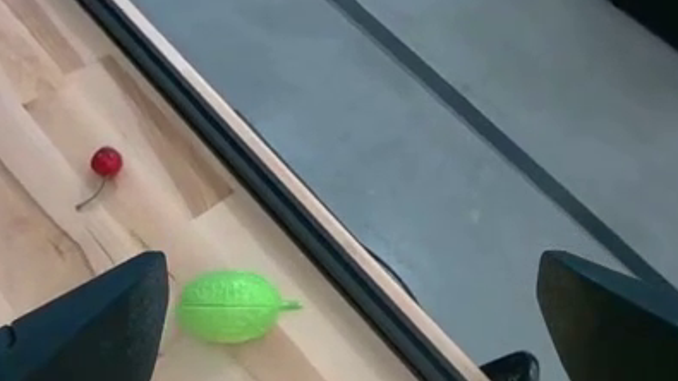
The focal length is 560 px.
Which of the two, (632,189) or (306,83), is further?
(632,189)

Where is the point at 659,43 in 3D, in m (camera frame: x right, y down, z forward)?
(1.305, -0.599, 2.307)

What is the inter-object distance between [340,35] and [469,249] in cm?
80.0

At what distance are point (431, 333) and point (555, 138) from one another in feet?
5.24

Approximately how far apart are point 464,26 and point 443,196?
2.454 feet

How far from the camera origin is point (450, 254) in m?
1.52

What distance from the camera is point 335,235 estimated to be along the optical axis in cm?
44.1

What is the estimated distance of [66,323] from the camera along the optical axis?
0.237ft

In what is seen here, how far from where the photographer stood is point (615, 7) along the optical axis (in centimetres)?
235.0

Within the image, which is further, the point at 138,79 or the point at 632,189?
the point at 632,189

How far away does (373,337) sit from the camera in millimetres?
421

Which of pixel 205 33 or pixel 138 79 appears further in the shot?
pixel 205 33

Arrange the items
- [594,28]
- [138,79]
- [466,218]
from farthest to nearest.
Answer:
[594,28] → [466,218] → [138,79]

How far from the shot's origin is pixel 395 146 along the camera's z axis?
1.65 metres

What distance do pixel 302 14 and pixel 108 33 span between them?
1.40 m

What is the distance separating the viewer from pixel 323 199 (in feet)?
4.87

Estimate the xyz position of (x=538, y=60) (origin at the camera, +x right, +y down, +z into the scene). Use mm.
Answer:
(716, -468, 2037)

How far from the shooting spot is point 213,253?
1.373 ft

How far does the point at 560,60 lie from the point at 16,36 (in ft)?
6.47

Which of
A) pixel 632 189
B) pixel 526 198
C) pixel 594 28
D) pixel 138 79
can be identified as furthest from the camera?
pixel 594 28

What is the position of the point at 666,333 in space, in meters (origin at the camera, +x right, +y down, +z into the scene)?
(0.045, 0.019, 0.078)

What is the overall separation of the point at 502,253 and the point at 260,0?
3.546 feet

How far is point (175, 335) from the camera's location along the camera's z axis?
0.38m
